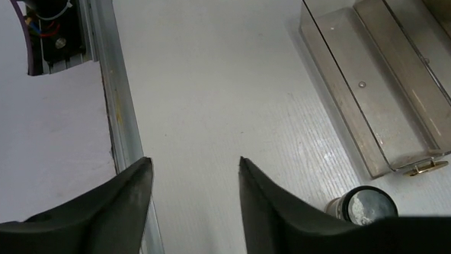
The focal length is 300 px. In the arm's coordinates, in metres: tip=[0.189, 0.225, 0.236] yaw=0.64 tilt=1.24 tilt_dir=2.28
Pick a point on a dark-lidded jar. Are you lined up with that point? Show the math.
Dark-lidded jar: pixel (364, 204)
Going straight down, the gripper lands at: (237, 208)
Error right in the image ≈ 0.111 m
Error up in the image ≈ -0.008 m
Image right, in the arm's axes = (cos(yaw), sin(yaw)) = (cos(0.64), sin(0.64)) = (0.802, 0.597)
Image up, in the arm's axes = (-sin(yaw), cos(yaw)) = (-0.597, 0.802)
Move = error right × image right + error up × image up = 0.111 × (0.802, 0.597) + (-0.008) × (-0.597, 0.802) = (0.094, 0.060) m
Goal = tip + move = (0.189, 0.225) + (0.094, 0.060) = (0.283, 0.285) m
Distance to move = √(0.094² + 0.060²) = 0.112 m
Lined up (within 0.02 m)? 0.112 ≥ 0.02, so no
